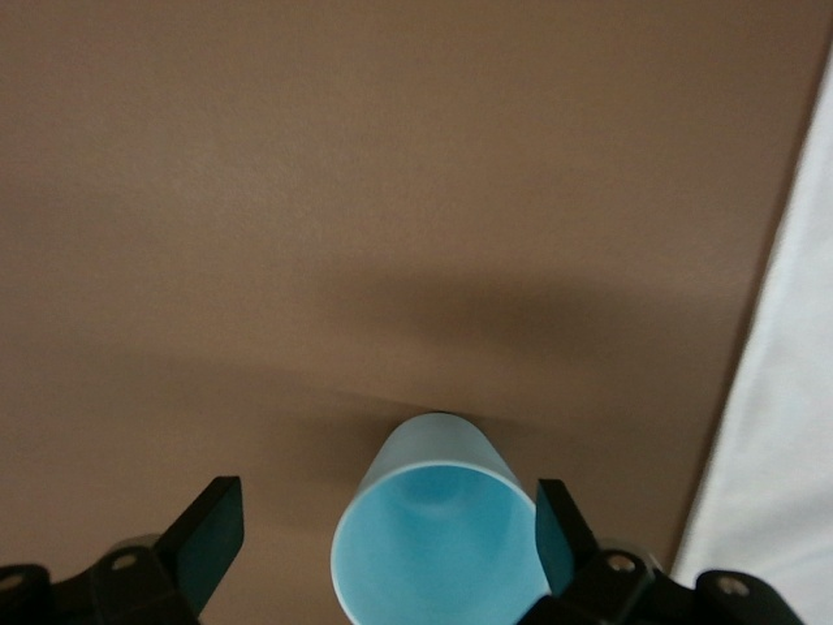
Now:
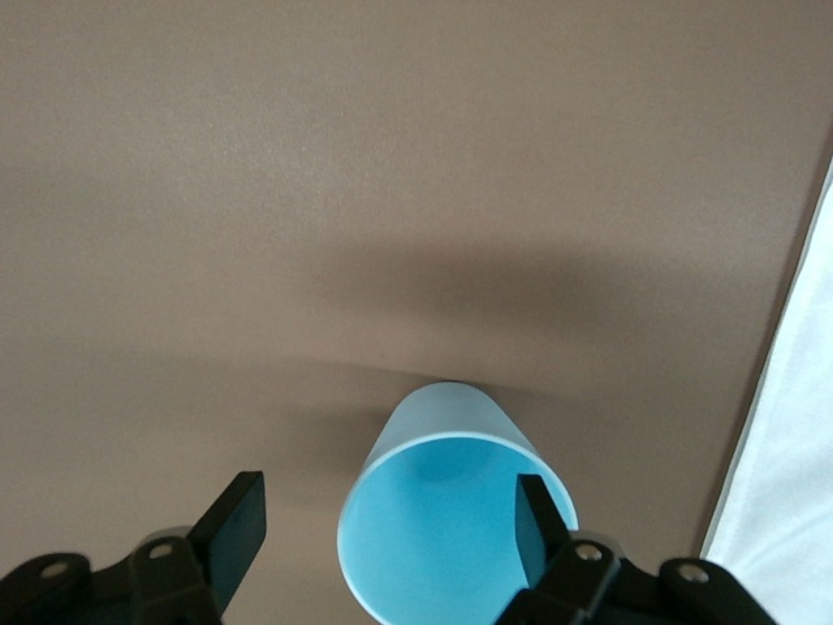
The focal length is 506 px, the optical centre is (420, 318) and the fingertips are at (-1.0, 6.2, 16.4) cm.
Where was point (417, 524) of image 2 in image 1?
[409, 549]
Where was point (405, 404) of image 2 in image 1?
[399, 431]
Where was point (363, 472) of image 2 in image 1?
[356, 496]
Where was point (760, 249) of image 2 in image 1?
[728, 283]
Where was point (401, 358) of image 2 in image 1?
[397, 385]
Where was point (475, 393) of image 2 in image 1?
[465, 425]
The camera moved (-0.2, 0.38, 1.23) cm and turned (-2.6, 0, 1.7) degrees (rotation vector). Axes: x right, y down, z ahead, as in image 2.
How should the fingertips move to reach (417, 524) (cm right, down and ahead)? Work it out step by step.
Same point in image 1: (409, 549)
Lens distortion: small
With the camera's turn undone = (409, 549) rotated by (2.6, 0, -1.7) degrees = (416, 522)
Shift in y = 522 - 524 = -2 px, too small to triangulate
Depth: about 20.4 cm
Right of the camera = (x - centre x) * depth / focal length = (417 - 420) * 20.4 / 506 = -0.1 cm
Down from the camera = (y - centre y) * depth / focal length = (524 - 318) * 20.4 / 506 = 8.3 cm
From the fingertips = (right, down, depth) - fingertips = (-0.1, 8.3, 20.4) - (-1.0, 6.2, 16.4) = (0.9, 2.1, 4.0) cm
If I closed now, would that point be between the fingertips? no
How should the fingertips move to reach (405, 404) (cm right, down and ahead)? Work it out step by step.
Same point in image 1: (399, 431)
Lens distortion: small
With the camera's turn undone = (399, 431) rotated by (2.6, 0, -1.7) degrees = (402, 408)
Shift in y = 408 - 404 = 4 px, too small to triangulate
Depth: about 21.6 cm
Right of the camera = (x - centre x) * depth / focal length = (405 - 420) * 21.6 / 506 = -0.6 cm
Down from the camera = (y - centre y) * depth / focal length = (404 - 318) * 21.6 / 506 = 3.7 cm
From the fingertips = (right, down, depth) - fingertips = (-0.6, 3.7, 21.6) - (-1.0, 6.2, 16.4) = (0.4, -2.5, 5.2) cm
If I closed now, would that point be between the fingertips? no
